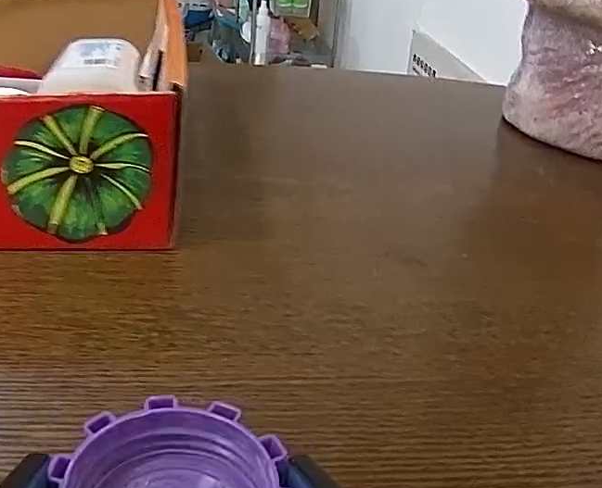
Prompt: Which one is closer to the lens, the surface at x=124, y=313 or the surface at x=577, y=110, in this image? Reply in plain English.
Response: The surface at x=124, y=313 sits closer.

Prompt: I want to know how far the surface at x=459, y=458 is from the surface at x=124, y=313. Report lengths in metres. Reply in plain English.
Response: Just about 0.128 meters.

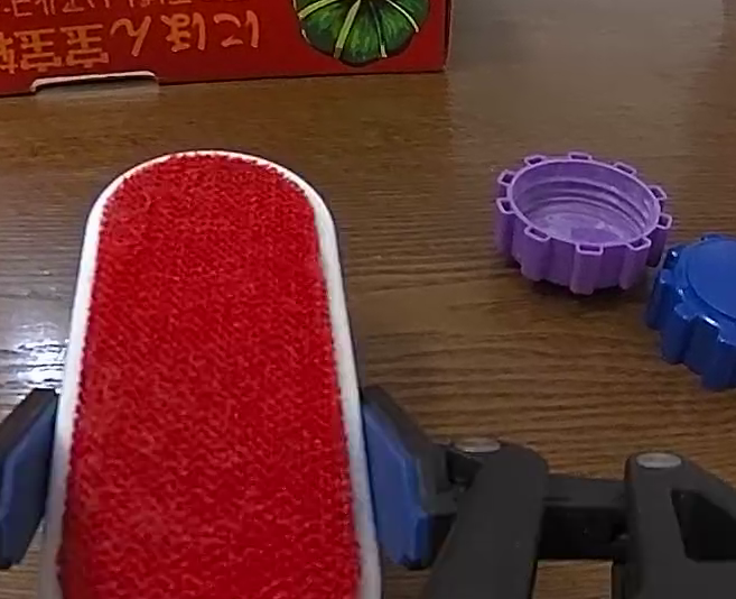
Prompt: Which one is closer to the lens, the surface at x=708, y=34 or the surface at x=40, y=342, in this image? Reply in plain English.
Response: The surface at x=40, y=342 sits closer.

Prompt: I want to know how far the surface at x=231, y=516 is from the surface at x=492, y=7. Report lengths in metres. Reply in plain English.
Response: Just about 0.383 meters.

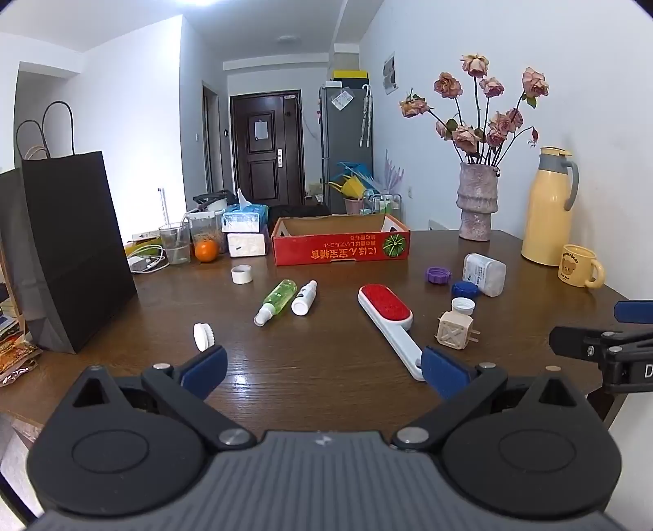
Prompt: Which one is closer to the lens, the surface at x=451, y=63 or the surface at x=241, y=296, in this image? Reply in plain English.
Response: The surface at x=241, y=296 sits closer.

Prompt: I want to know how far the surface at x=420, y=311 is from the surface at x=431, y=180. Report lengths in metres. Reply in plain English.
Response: Just about 1.523 meters.

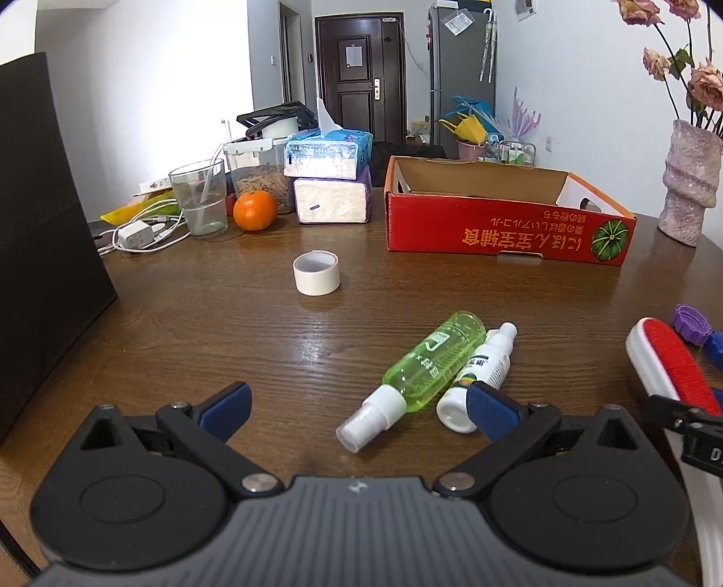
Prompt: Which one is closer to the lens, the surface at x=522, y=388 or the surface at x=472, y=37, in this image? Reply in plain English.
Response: The surface at x=522, y=388 sits closer.

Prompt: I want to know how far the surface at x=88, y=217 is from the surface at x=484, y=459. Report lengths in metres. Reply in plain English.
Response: Just about 4.380 meters.

